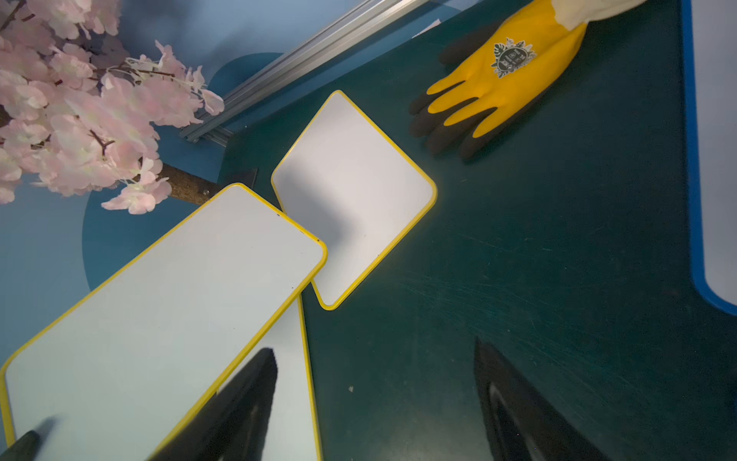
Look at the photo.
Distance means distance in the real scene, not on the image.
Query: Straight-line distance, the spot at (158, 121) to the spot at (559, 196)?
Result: 16.9 inches
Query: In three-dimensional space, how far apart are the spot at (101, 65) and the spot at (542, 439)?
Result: 21.0 inches
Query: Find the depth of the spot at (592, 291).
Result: 7.9 inches
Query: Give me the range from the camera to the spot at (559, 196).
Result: 9.1 inches
